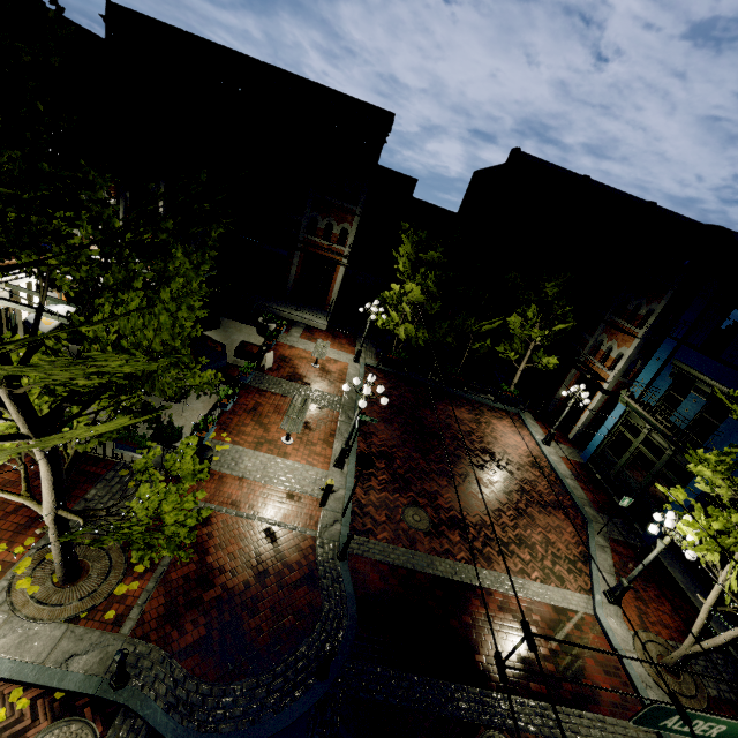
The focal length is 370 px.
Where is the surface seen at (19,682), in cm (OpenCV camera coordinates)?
(-562, 502, 592)

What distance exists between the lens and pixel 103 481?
9.40m

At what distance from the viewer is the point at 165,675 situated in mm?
6555

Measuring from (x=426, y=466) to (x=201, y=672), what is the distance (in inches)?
377

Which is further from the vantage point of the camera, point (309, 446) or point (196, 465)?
point (309, 446)

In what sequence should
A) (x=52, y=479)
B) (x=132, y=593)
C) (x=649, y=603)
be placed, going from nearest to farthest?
1. (x=52, y=479)
2. (x=132, y=593)
3. (x=649, y=603)

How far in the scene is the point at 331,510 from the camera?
11.0 meters

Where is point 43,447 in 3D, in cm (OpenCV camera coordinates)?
(-398, 96, 451)

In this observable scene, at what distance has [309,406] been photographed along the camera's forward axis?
15.4 m

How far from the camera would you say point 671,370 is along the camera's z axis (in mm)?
16156

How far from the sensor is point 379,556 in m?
10.2

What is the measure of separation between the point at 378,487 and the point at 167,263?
32.9 feet

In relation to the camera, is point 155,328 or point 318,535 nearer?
point 155,328

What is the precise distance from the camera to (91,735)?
18.8ft

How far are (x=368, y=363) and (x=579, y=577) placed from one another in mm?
13348

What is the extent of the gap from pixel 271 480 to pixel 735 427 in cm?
1612

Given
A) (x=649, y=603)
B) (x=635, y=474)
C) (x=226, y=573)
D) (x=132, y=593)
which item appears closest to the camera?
(x=132, y=593)

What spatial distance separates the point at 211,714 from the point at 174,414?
8368 millimetres

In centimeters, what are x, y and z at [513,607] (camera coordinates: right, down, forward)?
(400, 659, 1021)

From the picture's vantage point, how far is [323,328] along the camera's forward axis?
76.9 feet

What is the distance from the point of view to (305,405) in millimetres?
14297

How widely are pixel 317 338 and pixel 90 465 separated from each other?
13.7 metres
